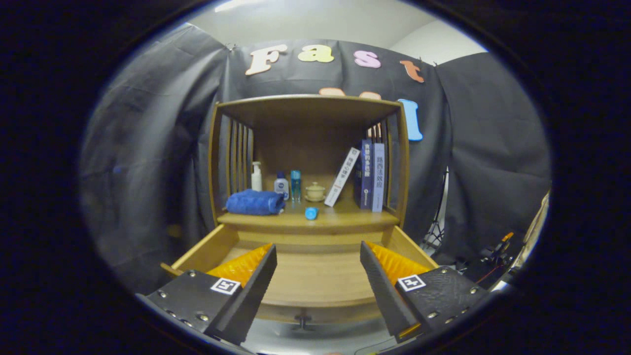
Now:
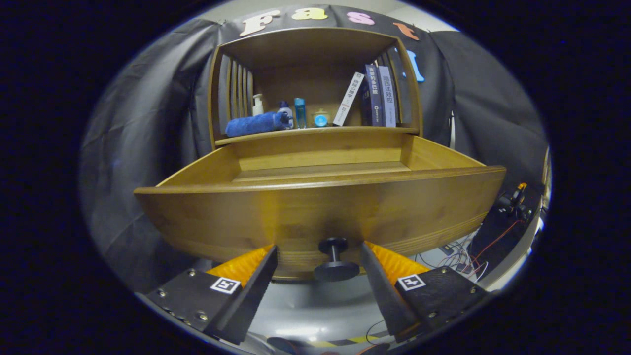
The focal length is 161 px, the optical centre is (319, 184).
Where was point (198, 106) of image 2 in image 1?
[201, 155]
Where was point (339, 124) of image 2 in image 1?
[330, 205]
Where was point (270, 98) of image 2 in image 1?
[269, 161]
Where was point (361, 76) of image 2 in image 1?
[356, 152]
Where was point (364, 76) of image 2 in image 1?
[359, 152]
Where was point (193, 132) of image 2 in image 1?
[195, 181]
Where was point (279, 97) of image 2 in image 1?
[277, 163]
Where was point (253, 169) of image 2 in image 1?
[249, 240]
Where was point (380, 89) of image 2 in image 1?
[372, 171]
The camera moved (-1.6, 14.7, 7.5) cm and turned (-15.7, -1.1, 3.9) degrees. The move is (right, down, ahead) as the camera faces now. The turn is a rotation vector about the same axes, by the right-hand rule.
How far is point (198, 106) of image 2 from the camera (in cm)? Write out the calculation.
Match in image 1: (201, 155)
Lens distortion: too large to triangulate
Depth ≈ 55.2 cm
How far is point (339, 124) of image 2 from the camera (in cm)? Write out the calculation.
Match in image 1: (330, 205)
Lens distortion: too large to triangulate
Depth ≈ 50.3 cm
